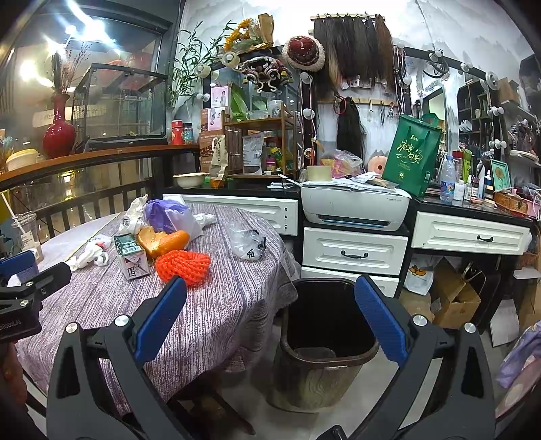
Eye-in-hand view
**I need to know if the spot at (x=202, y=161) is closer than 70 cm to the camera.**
No.

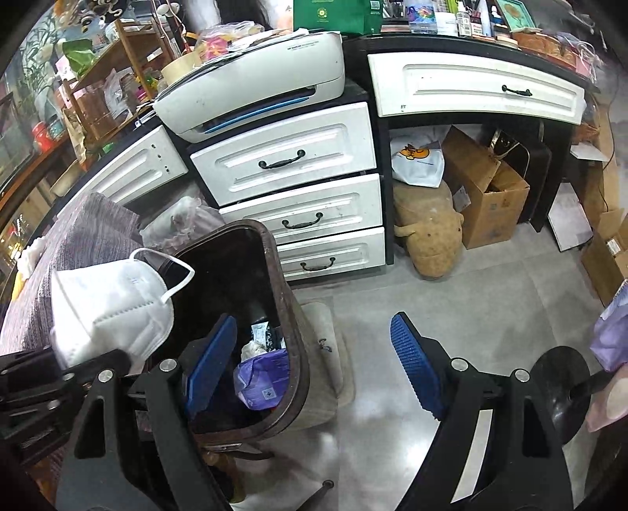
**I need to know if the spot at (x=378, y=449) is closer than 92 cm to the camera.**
Yes.

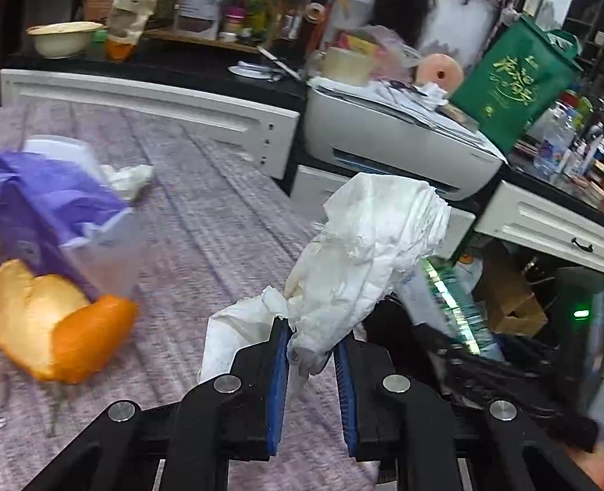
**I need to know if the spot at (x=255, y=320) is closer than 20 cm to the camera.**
Yes.

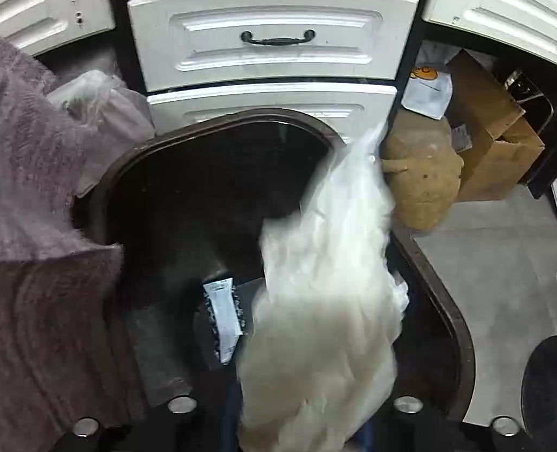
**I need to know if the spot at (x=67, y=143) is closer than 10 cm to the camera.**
No.

